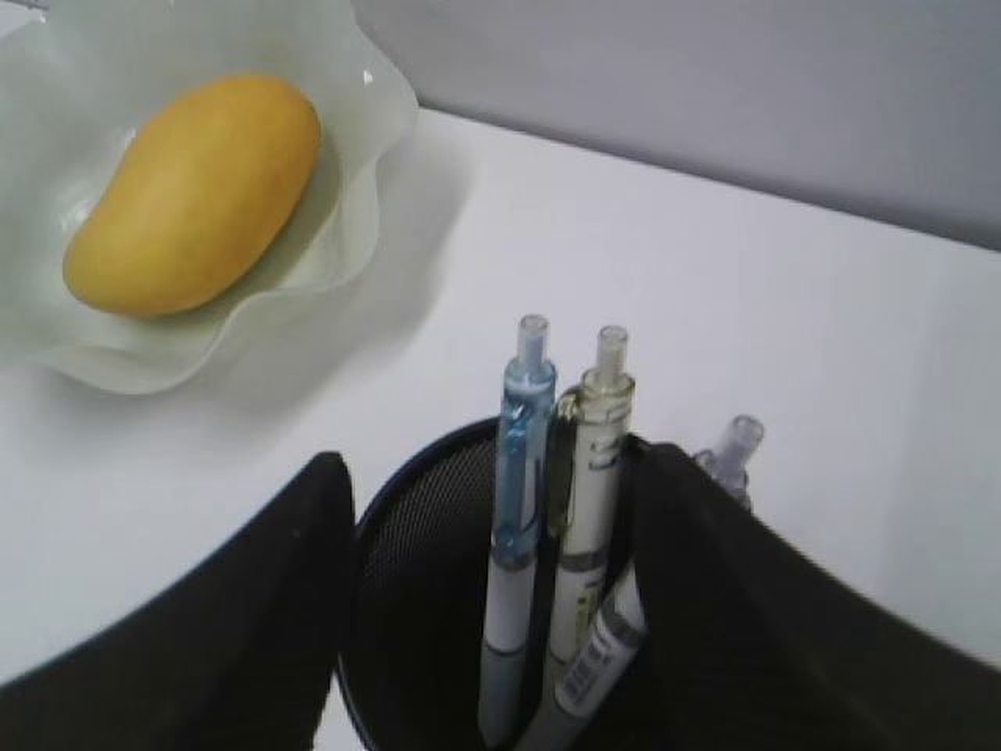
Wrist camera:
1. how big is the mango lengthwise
11.0cm
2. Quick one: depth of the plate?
30.6cm
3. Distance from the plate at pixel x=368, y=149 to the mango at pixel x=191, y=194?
6.9cm
